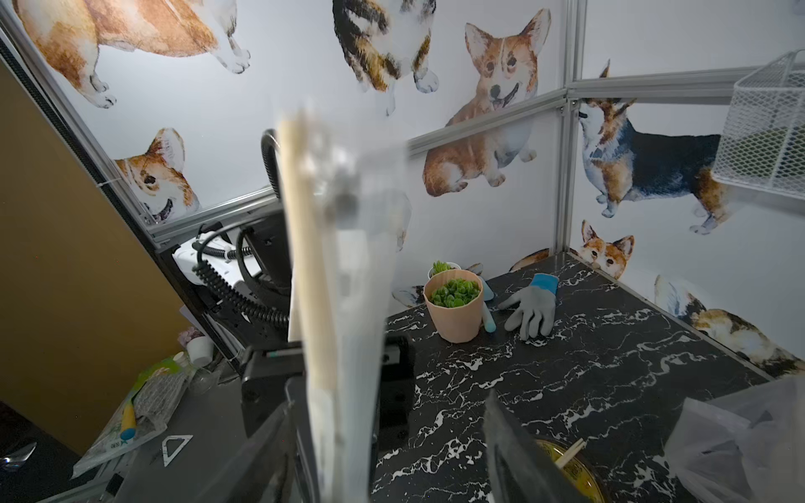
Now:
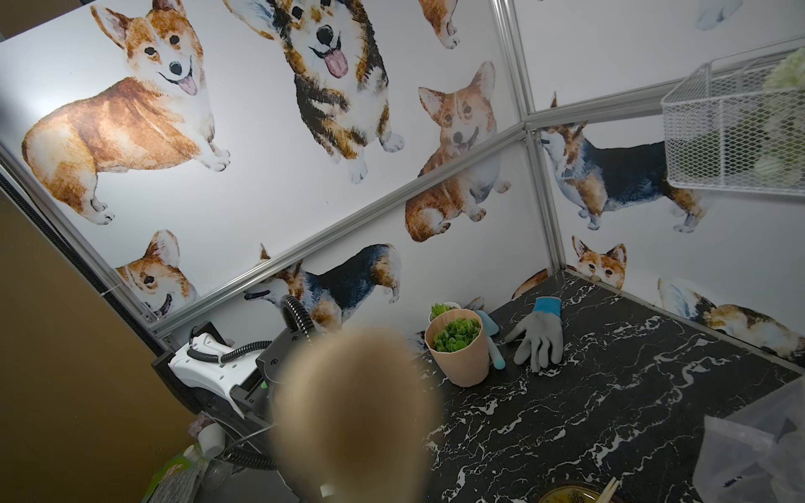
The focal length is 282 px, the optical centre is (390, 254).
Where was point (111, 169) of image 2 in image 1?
[115, 44]
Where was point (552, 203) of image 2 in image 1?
[572, 183]
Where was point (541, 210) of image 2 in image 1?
[559, 188]
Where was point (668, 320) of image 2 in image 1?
[658, 314]
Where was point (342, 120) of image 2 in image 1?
[378, 42]
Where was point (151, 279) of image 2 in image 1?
[152, 180]
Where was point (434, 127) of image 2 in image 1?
[473, 73]
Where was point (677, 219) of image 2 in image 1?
[696, 219]
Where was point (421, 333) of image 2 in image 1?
[418, 288]
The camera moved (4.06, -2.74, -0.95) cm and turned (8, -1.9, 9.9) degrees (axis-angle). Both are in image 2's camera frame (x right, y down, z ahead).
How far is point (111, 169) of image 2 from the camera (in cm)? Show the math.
In image 1: (115, 44)
Lens distortion: small, but non-square pixels can throw off triangulation
Depth by eye ≈ 55.0 cm
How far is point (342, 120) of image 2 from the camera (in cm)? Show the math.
In image 1: (378, 42)
Lens distortion: small, but non-square pixels can throw off triangulation
Depth by eye ≈ 63.4 cm
